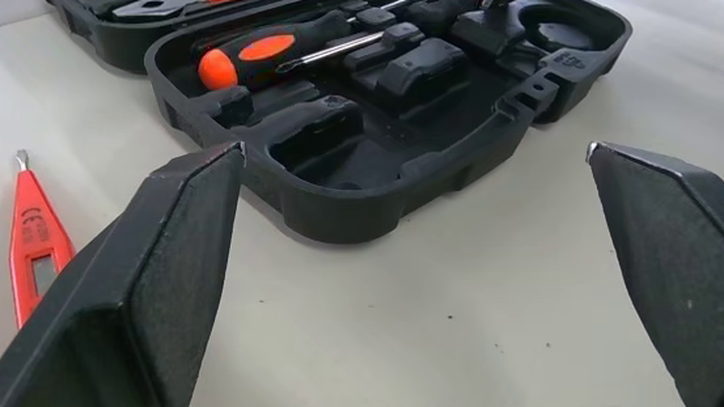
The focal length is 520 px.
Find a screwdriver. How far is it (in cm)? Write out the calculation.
Position in the image: (41, 244)
Endpoints: (12, 237), (69, 241)
Apparent size = sqrt((69 - 12)^2 + (241 - 237)^2) = 57 px
Physical size ≈ 1.9 cm
Depth = focal length * physical size / apparent size = 520 * 1.9 / 57 = 17.3 cm
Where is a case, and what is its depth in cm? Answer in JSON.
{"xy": [358, 138], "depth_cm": 23.0}
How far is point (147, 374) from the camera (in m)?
0.064
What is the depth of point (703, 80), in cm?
31.6
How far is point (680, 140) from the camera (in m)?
0.263
